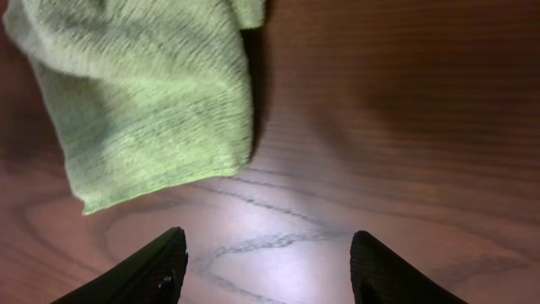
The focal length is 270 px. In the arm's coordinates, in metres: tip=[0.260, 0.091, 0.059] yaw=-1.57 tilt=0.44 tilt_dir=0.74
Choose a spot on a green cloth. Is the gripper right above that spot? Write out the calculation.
Green cloth: pixel (139, 62)
Going straight down, the gripper lands at: (304, 197)
Gap right in the image ≈ -0.081 m
Gap up in the image ≈ 0.074 m
Image right, in the arm's axes = (cos(yaw), sin(yaw)) = (cos(-1.57), sin(-1.57)) = (0.001, -1.000)
Image up, in the arm's axes = (-sin(yaw), cos(yaw)) = (1.000, 0.001)
Move = gap right * image right + gap up * image up = -0.081 * (0.001, -1.000) + 0.074 * (1.000, 0.001) = (0.074, 0.081) m
Goal = tip + move = (0.260, 0.091) + (0.074, 0.081) = (0.334, 0.172) m
Distance to move = sqrt(0.074^2 + 0.081^2) = 0.110 m
Lined up (within 0.02 m)? 0.110 >= 0.02, so no
